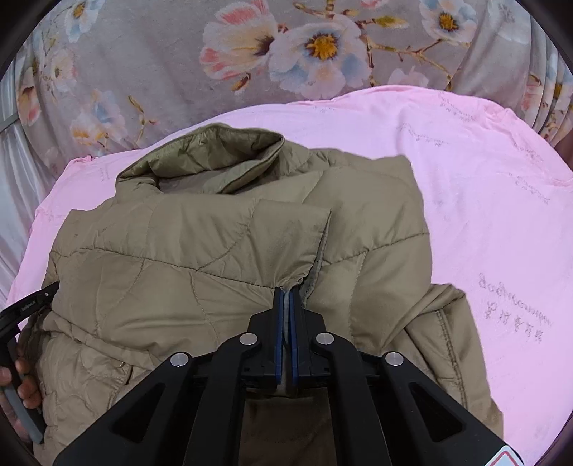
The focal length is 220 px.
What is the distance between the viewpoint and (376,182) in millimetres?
152

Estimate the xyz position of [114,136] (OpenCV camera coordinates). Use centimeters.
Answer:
(-50.3, -30.6, 44.6)

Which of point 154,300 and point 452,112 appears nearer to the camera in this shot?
point 154,300

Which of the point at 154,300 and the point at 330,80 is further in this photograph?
the point at 330,80

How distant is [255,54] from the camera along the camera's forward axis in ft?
1.097

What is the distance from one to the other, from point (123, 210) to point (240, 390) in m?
0.194

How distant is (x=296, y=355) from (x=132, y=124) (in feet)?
2.157

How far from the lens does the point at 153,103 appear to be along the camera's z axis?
0.392 m

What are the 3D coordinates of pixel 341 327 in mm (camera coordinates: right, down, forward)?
(27, 43, 105)

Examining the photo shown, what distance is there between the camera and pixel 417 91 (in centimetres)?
35.4

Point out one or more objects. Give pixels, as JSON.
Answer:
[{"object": "pink sheet", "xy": [484, 215]}]

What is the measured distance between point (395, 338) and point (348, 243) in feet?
0.196

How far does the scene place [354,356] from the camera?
2.57 inches

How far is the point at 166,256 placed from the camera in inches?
5.39

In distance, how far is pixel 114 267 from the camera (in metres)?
0.134

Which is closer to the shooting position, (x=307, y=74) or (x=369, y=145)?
(x=369, y=145)

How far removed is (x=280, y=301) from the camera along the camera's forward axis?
0.103m

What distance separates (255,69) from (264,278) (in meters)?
0.456
